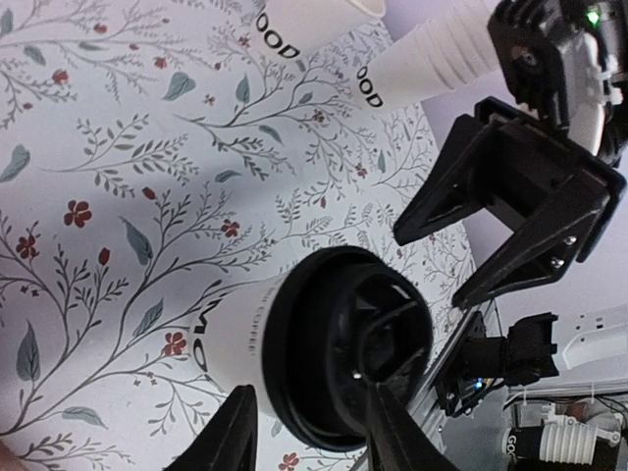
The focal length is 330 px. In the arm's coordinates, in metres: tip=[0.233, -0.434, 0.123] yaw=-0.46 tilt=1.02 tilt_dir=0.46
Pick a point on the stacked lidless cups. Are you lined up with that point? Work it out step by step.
Stacked lidless cups: pixel (432, 59)
Where the gripper would land if it went straight down: (285, 394)
Error right in the picture ≈ 0.178 m
Error up in the picture ≈ 0.276 m
Picture right, in the arm's axes = (cos(yaw), sin(yaw)) = (cos(-0.46), sin(-0.46)) = (0.896, -0.444)
Picture up, in the arm's axes = (-sin(yaw), cos(yaw)) = (0.444, 0.896)
Move = error right * picture right + error up * picture up = 0.178 * (0.896, -0.444) + 0.276 * (0.444, 0.896) = (0.282, 0.168) m
Goal = tip + move = (0.233, -0.434) + (0.282, 0.168) = (0.515, -0.266) m
Length of the move = sqrt(0.282^2 + 0.168^2) = 0.328 m
Lined up (within 0.02 m)? 0.328 >= 0.02, so no
